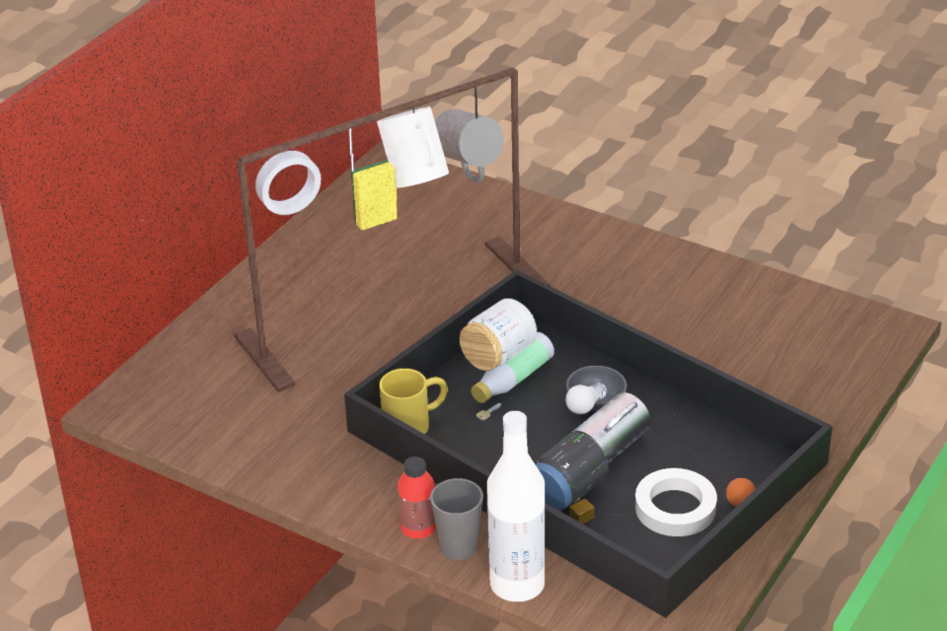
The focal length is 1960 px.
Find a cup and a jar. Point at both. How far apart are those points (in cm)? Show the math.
Cup: pixel (457, 517), depth ≈ 268.6 cm
Jar: pixel (498, 334), depth ≈ 295.0 cm
Gap in the image plane ≈ 25.5 cm
Depth gap = 295.0 - 268.6 = 26.4 cm
Total distance = √(gap in the image plane² + depth gap²) = √(25.5² + 26.4²) = 36.7 cm
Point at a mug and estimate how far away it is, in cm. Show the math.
Location: (409, 396)
Opposite edges: (382, 378), (435, 407)
Size in the image = √((435 - 382)² + (407 - 378)²) = 60 px
True size ≈ 9.6 cm
Depth = focal length × true size / size in the image = 1960 × 9.6 / 60 = 313.6 cm
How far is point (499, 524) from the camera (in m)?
2.606
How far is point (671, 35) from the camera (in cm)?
560.5
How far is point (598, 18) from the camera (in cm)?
569.1
